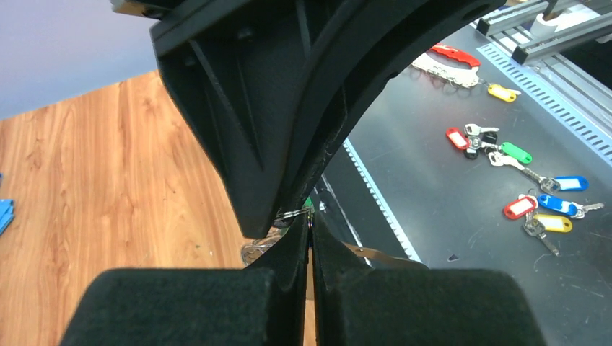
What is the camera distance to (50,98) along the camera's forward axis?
2.355 ft

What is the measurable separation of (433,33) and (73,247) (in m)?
0.592

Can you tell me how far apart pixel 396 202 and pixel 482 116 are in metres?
0.234

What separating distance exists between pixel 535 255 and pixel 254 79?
0.464 meters

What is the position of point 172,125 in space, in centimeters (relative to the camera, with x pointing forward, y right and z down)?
(60.8, -27.3, -9.9)

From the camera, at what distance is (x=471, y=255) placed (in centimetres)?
41.9

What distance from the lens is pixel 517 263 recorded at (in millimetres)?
408

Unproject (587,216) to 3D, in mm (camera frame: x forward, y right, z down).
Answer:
(430, 385, 57)

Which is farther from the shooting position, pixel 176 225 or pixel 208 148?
pixel 176 225

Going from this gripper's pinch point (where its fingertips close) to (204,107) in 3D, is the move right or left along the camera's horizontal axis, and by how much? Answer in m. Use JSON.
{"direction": "left", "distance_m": 0.039}

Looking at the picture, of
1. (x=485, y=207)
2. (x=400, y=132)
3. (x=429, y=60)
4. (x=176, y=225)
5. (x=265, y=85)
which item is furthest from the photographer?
(x=429, y=60)

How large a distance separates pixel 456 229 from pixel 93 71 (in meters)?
0.820

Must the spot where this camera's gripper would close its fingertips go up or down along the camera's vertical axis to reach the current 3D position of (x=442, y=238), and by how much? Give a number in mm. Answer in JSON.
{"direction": "down", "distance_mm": 69}

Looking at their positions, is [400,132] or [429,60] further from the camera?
[429,60]

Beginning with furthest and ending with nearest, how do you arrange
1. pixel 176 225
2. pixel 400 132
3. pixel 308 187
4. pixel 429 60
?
pixel 429 60, pixel 400 132, pixel 176 225, pixel 308 187

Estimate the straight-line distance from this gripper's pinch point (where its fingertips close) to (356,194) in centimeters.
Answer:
34.3

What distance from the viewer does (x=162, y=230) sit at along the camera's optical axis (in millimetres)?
487

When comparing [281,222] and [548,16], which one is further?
[548,16]

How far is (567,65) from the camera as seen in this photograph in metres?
0.591

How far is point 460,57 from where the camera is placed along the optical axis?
0.614m

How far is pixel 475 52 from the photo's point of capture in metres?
0.630

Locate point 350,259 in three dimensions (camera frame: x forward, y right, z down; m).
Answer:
(0.089, 0.011, 0.024)

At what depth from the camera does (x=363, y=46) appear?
2.98 inches

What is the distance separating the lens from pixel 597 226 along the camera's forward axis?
42.2 centimetres

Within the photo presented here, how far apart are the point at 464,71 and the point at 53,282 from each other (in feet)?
2.561

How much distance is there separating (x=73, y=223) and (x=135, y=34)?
42.9cm

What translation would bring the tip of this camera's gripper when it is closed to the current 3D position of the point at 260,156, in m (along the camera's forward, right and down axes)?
(-0.040, -0.017, -0.025)
